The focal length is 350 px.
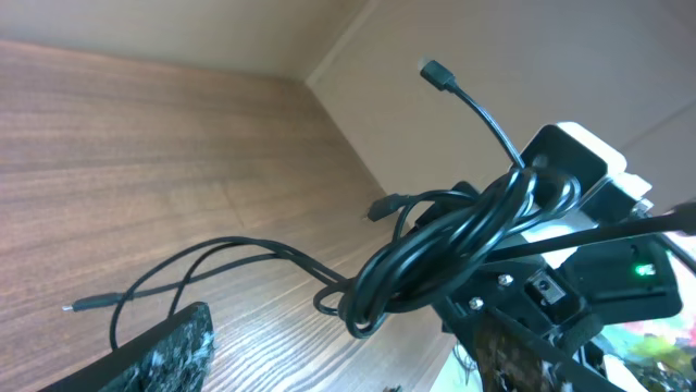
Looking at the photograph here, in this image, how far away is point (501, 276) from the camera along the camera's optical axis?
19.2cm

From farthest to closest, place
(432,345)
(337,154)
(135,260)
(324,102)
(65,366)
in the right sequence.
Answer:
(324,102), (337,154), (432,345), (135,260), (65,366)

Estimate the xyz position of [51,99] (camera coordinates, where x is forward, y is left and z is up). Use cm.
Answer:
(49.3, 42.0, 13.8)

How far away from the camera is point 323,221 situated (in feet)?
2.389

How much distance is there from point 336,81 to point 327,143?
0.209m

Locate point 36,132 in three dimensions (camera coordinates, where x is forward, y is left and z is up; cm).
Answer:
(45.1, 40.4, 8.4)

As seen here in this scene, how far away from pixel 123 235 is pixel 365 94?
0.703 metres

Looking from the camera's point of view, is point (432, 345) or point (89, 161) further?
point (432, 345)

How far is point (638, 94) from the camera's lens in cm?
65.7

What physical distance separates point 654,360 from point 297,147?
94.04 inches

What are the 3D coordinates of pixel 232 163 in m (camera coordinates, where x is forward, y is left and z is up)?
(0.653, 0.216, 0.061)

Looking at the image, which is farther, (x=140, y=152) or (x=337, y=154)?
(x=337, y=154)

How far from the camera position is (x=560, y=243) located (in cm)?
17.0

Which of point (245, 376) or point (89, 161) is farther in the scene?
point (89, 161)

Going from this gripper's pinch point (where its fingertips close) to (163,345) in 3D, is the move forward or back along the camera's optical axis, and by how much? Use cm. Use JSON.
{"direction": "back", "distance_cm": 2.5}

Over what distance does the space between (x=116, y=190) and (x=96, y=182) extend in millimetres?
25

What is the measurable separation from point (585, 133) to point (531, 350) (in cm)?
17.9

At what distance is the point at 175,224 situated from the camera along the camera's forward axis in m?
0.504

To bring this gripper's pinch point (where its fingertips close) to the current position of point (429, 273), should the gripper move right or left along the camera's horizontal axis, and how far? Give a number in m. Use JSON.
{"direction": "right", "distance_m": 0.033}

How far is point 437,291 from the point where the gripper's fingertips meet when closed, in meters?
0.053

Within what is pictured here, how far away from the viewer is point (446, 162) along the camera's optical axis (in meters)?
0.877

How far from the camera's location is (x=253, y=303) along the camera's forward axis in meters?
0.513

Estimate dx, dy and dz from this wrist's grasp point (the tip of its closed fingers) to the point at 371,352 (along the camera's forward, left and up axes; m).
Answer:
(0.511, -0.040, -0.234)

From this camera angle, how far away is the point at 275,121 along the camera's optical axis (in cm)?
82.9

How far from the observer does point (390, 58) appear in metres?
0.914

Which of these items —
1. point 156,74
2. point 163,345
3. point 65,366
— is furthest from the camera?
point 156,74

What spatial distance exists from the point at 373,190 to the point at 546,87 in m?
0.457
